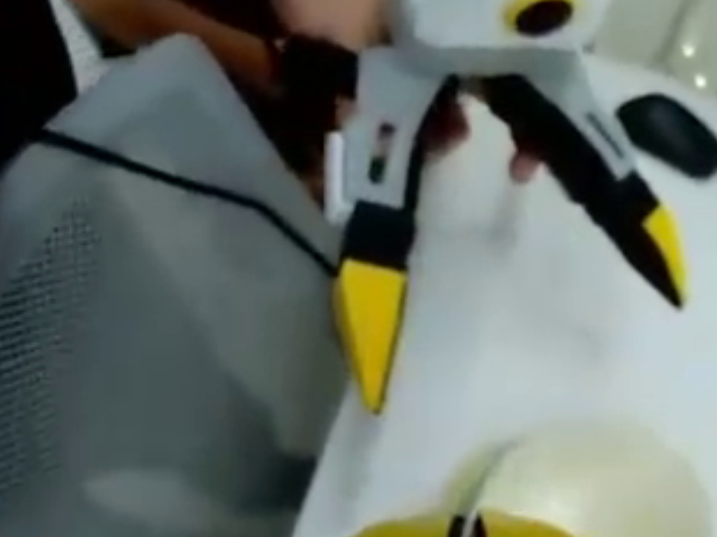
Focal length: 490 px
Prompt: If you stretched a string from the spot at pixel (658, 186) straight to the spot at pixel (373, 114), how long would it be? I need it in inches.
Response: 10.0 inches

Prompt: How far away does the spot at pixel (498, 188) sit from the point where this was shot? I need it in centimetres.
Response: 31.8 centimetres

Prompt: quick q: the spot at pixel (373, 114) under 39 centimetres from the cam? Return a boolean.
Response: True

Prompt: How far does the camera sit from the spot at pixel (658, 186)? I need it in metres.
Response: 0.310 metres

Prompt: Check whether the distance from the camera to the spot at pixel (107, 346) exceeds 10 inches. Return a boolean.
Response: False

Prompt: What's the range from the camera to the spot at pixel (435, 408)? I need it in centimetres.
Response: 23.8 centimetres

